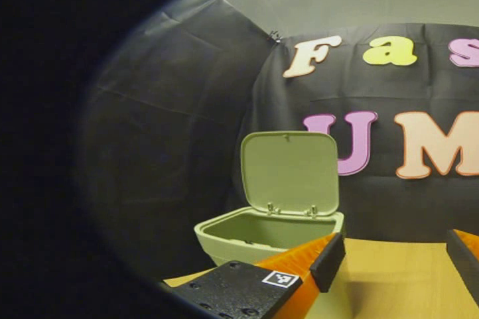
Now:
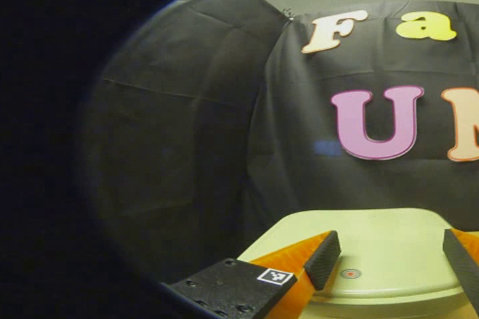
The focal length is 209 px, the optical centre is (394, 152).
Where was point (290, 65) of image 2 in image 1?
[273, 88]
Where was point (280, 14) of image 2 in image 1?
[267, 37]
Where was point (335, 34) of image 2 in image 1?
[311, 60]
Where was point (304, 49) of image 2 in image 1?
[285, 73]
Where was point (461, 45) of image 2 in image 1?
[420, 69]
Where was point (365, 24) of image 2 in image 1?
[338, 50]
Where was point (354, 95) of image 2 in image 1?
[322, 118]
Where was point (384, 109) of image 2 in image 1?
[344, 132]
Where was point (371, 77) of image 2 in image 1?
[336, 103]
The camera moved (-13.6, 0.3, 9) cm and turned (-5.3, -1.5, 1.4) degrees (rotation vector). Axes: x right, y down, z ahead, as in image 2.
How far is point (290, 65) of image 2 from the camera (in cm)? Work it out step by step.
In image 1: (273, 88)
Lens distortion: too large to triangulate
Depth ~ 74.1 cm
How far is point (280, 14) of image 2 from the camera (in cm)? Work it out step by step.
In image 1: (267, 37)
Lens distortion: too large to triangulate
Depth ~ 74.3 cm
